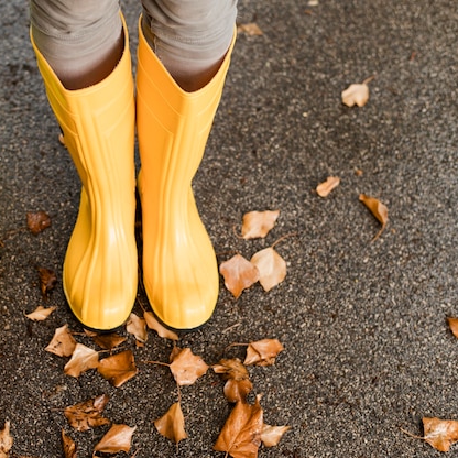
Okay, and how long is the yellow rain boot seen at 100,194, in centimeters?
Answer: 39.7 cm
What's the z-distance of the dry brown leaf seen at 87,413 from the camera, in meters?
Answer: 1.362 m
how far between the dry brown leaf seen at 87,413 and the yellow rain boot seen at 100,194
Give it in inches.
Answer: 11.5 in
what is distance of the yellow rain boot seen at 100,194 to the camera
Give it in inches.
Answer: 52.6 in
